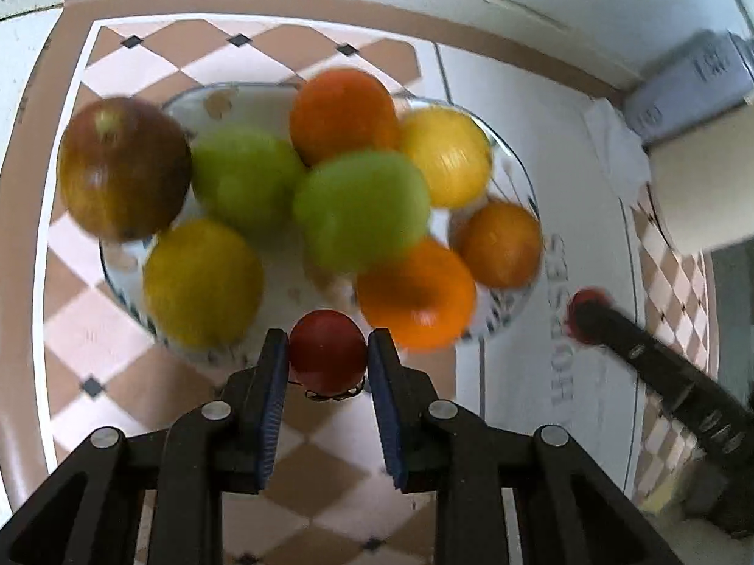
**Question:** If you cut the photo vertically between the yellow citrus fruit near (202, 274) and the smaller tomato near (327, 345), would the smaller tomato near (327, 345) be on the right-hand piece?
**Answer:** Yes

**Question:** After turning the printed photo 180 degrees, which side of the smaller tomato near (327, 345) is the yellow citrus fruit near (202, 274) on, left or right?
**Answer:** Right

